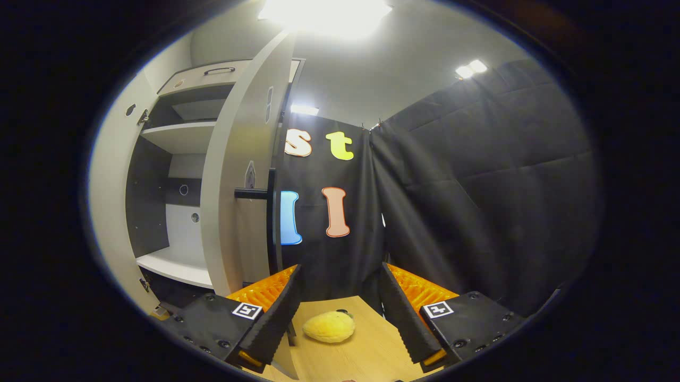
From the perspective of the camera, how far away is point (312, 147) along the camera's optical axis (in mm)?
1001

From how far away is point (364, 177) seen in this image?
1.099 metres

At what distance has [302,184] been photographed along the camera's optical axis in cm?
89.4

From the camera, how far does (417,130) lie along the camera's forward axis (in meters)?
0.888

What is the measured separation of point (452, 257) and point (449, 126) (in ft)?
2.446

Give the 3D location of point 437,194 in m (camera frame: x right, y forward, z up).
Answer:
(0.475, 0.745, 0.003)

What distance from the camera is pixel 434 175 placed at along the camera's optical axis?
0.770 meters

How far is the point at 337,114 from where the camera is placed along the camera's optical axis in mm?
1212

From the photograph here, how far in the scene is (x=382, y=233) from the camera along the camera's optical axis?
101.6 cm

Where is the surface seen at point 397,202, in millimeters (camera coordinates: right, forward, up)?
(326, 953, -53)

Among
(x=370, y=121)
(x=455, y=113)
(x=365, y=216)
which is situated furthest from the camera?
(x=370, y=121)

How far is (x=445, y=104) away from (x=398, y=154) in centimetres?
48.5

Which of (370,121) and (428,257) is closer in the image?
(428,257)

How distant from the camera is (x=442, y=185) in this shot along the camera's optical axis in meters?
0.726

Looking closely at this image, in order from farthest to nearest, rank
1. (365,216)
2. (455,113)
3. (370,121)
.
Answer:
1. (370,121)
2. (365,216)
3. (455,113)

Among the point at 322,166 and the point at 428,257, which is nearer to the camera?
the point at 428,257

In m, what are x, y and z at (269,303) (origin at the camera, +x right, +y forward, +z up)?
(-0.045, 0.080, -0.078)

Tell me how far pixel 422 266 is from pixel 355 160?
2.760 ft

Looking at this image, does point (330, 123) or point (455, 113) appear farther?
point (330, 123)

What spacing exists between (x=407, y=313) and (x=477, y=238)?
0.714 metres

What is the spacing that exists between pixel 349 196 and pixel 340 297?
73.0 centimetres

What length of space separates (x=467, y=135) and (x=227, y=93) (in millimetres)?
1026

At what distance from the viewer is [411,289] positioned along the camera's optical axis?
9.5cm
